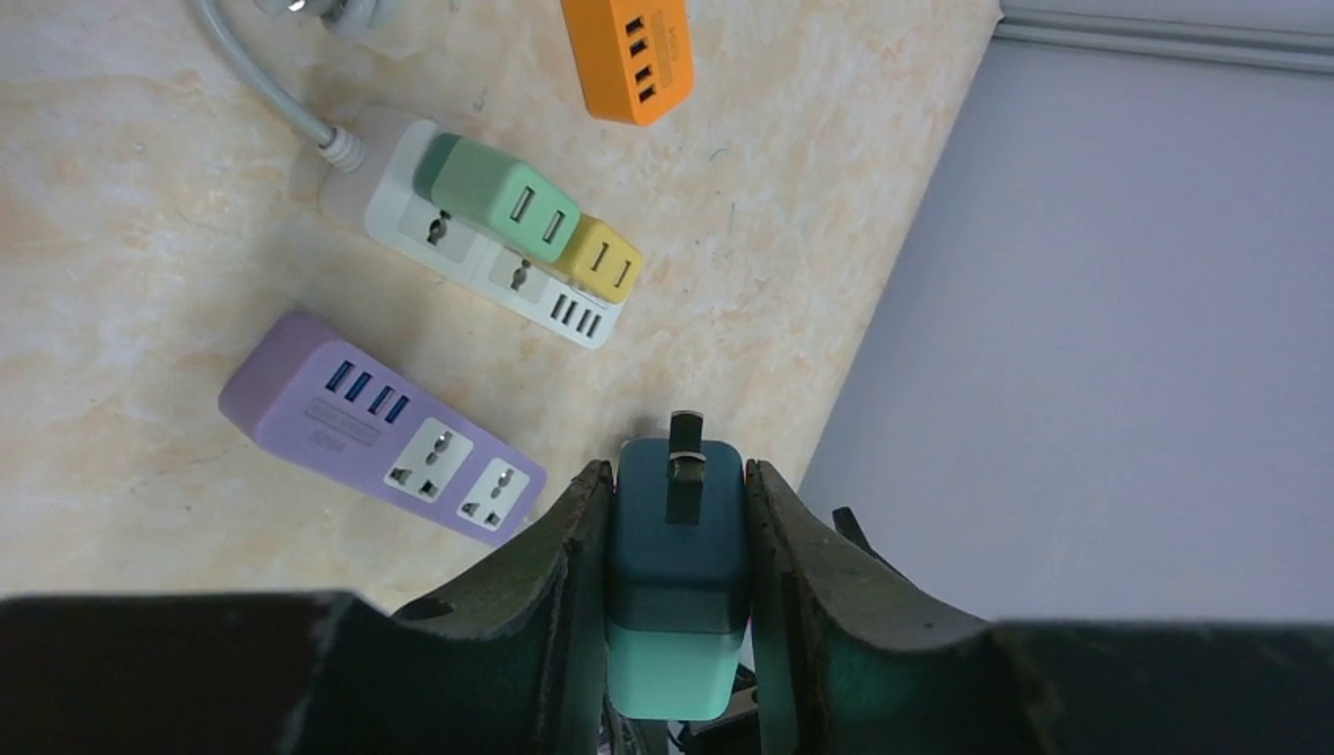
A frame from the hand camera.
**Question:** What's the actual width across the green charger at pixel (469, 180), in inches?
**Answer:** 1.1 inches

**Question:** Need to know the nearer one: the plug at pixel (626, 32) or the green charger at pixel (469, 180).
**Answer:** The green charger

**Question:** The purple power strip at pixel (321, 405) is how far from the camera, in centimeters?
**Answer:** 25.2 centimeters

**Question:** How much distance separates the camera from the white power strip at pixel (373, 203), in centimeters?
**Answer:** 23.7 centimeters

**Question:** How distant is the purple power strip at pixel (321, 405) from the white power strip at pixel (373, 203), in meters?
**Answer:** 0.077 meters

